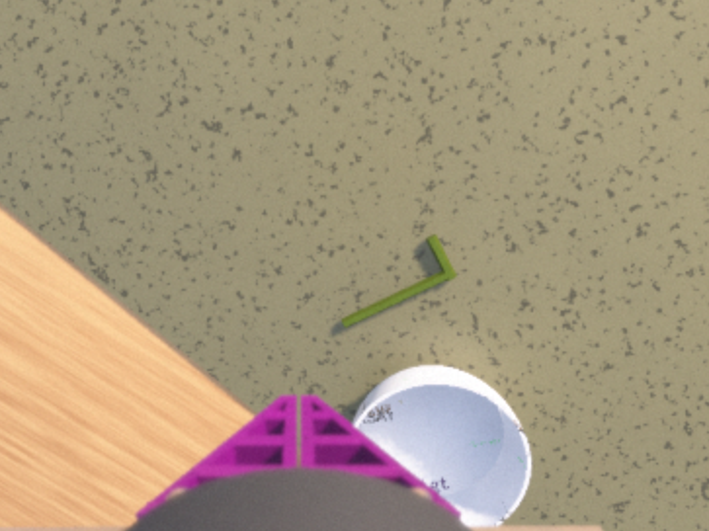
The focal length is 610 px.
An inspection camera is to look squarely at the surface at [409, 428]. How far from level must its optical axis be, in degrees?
90°.

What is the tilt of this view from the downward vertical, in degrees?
15°.

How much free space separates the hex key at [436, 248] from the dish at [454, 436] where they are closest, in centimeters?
3.3 cm.

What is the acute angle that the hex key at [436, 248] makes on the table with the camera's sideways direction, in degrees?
28°.

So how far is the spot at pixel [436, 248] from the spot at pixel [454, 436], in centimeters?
10.6 cm.

